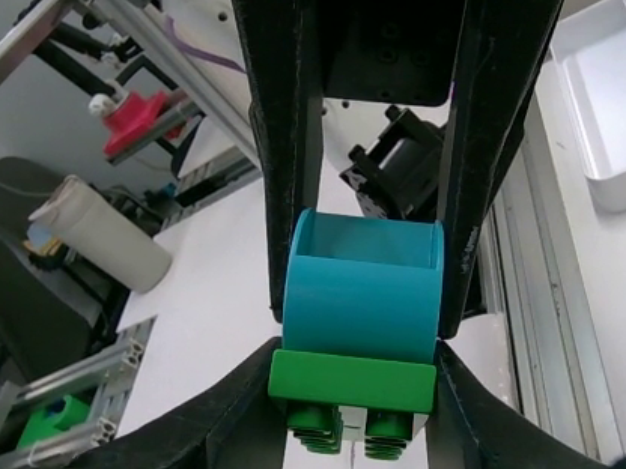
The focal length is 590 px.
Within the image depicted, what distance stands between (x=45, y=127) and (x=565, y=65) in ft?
8.387

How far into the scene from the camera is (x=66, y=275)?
2741 millimetres

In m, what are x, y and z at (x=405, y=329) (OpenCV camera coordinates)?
(0.019, 0.020, 0.120)

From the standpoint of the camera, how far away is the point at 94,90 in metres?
1.465

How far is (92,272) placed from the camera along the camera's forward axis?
2.784m

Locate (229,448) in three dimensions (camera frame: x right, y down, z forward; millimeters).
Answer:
(-12, 31, 86)

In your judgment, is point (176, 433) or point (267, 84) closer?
point (176, 433)

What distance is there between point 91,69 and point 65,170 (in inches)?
58.94

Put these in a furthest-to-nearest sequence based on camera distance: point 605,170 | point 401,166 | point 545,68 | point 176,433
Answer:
1. point 545,68
2. point 605,170
3. point 401,166
4. point 176,433

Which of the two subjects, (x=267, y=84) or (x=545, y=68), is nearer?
(x=267, y=84)

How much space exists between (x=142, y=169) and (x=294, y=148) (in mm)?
2829

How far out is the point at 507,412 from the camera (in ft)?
0.299

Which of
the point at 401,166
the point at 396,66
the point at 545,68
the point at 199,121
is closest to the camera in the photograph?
the point at 396,66

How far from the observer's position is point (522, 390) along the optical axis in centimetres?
42.8

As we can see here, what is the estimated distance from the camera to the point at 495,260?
533 millimetres

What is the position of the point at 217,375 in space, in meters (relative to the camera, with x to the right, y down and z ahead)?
(-0.108, 0.162, 0.684)

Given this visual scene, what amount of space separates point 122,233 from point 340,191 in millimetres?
336

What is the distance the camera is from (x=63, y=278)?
2733mm

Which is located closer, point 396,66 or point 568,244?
point 396,66

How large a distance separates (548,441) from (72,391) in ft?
2.892

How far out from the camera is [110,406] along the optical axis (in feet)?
2.570

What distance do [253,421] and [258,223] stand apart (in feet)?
2.495

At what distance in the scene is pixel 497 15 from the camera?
4.78 inches
